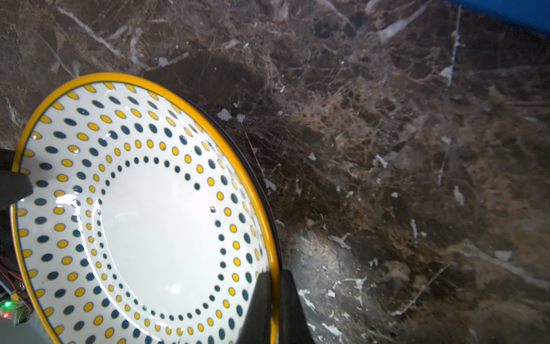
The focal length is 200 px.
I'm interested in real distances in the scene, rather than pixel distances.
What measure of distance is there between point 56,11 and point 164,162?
178mm

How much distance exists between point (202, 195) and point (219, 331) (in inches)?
3.54

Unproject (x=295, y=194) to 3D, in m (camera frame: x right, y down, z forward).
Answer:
(0.014, 0.014, 0.131)

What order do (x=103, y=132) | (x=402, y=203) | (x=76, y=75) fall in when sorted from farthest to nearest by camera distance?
(x=76, y=75) → (x=103, y=132) → (x=402, y=203)

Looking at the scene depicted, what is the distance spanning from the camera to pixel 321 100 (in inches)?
4.65

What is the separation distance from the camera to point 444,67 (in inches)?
3.87

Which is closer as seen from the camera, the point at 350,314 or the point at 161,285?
the point at 350,314

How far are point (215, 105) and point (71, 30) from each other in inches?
6.17

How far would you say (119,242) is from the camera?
160mm

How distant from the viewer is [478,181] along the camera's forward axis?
10.1 cm

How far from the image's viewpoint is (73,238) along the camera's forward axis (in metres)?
0.157

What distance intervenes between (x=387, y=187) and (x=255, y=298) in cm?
9.1

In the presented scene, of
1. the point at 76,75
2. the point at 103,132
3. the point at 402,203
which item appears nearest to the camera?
the point at 402,203

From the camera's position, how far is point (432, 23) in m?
0.097

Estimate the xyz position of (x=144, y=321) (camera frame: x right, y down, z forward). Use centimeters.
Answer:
(-10.5, 11.3, 15.8)

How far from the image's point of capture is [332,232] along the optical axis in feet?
0.416

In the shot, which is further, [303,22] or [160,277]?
[160,277]

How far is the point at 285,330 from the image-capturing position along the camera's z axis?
0.203 ft

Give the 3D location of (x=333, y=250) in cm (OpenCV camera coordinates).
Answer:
(3.9, 4.8, 12.8)

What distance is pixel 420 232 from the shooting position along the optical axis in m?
0.112

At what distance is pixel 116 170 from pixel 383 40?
0.644 ft

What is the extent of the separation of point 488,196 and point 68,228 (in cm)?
28.1

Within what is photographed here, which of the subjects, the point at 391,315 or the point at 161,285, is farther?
the point at 161,285
